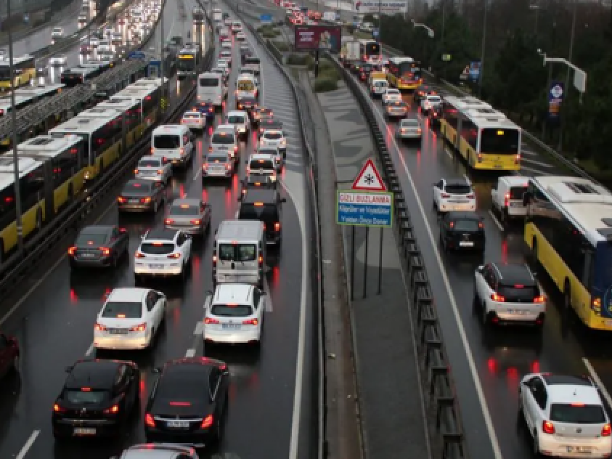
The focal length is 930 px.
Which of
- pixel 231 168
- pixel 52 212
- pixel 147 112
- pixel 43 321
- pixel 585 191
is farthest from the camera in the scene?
pixel 147 112

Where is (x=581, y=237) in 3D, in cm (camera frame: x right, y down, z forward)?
(723, 22, 2498)

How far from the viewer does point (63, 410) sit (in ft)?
55.1

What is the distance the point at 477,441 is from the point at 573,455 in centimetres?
199

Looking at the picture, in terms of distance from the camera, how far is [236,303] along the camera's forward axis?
22.1 m

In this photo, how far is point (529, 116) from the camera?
7350 centimetres

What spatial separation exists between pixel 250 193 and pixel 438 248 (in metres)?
6.96

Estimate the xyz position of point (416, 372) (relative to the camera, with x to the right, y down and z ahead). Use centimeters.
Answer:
(249, 325, 2133)

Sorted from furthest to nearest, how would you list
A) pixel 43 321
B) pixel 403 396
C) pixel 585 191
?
pixel 585 191 → pixel 43 321 → pixel 403 396

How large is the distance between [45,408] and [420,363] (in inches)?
332

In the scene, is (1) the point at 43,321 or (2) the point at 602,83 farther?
(2) the point at 602,83

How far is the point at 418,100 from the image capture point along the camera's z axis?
7452 centimetres

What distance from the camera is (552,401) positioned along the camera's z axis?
56.3 ft

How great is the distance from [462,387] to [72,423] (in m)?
8.83

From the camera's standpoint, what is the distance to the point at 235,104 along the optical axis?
70.7 meters

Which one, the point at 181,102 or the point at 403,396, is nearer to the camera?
the point at 403,396

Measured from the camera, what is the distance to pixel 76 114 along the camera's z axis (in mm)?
55256

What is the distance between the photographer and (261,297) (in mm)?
23397

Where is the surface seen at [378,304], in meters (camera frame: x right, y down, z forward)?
(2.02, 2.10, 26.25)

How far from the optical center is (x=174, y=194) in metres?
40.5

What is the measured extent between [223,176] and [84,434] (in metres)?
27.0

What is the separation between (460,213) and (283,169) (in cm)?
1527

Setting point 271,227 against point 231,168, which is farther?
point 231,168
